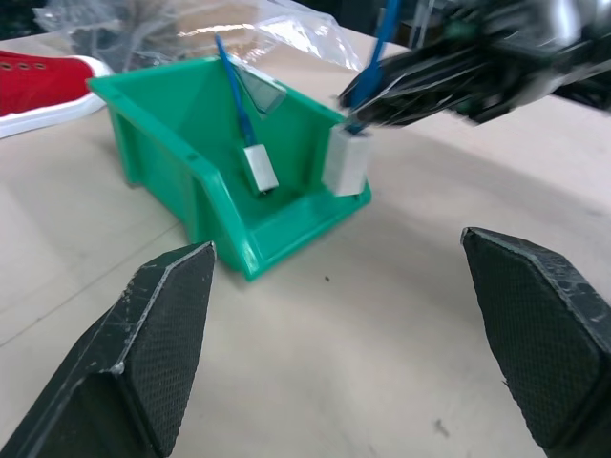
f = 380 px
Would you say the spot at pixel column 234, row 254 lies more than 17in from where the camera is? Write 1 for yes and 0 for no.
0

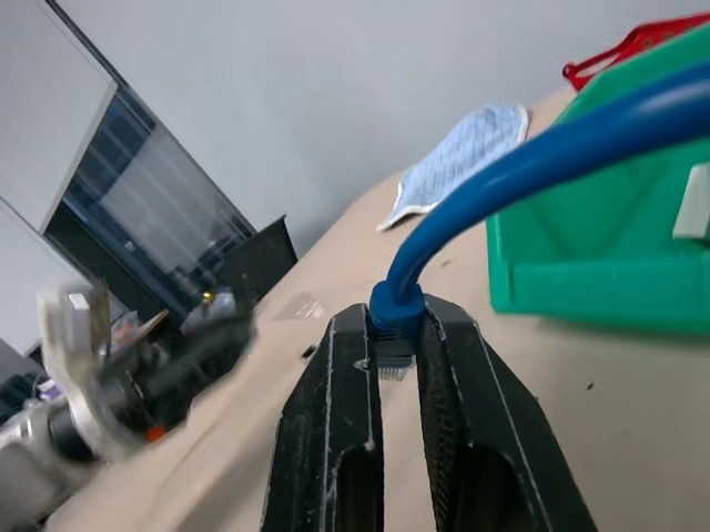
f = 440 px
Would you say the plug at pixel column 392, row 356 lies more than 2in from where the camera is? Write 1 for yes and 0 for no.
1

